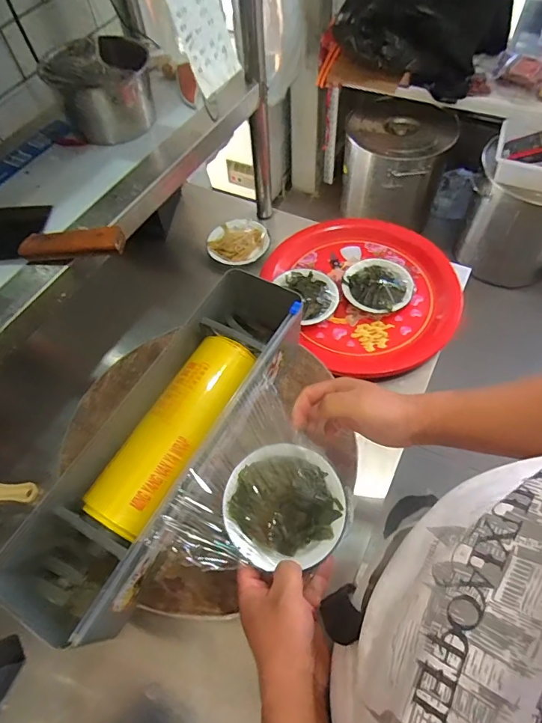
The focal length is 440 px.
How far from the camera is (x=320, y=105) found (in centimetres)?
180.7

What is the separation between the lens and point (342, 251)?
35.74 inches

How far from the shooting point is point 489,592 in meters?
0.246

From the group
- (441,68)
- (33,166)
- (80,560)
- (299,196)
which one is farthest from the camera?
(299,196)

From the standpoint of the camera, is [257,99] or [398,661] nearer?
[398,661]

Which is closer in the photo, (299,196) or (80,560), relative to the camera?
(80,560)

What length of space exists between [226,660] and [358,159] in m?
1.708

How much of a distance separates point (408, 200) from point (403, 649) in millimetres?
1820

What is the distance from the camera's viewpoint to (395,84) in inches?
64.92

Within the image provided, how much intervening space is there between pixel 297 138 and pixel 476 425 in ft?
5.891

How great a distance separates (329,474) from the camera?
49.6 centimetres

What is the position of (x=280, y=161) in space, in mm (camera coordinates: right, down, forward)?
(43, -911, 1985)

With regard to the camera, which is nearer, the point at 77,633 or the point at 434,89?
the point at 77,633

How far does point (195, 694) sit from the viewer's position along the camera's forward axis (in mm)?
577

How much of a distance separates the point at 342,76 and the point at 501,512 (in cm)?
178.7

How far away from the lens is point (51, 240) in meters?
0.516

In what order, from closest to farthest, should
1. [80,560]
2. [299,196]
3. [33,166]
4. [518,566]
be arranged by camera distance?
[518,566], [80,560], [33,166], [299,196]

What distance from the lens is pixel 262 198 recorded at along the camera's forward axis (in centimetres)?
95.8

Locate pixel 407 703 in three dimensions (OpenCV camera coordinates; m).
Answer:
(0.074, 0.186, 0.237)

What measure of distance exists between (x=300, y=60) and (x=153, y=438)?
5.240 ft

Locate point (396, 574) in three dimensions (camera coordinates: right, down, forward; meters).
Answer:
(0.092, 0.156, 0.319)

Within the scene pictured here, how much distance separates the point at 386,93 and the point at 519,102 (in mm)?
487

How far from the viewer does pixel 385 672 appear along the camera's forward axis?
27.3 centimetres
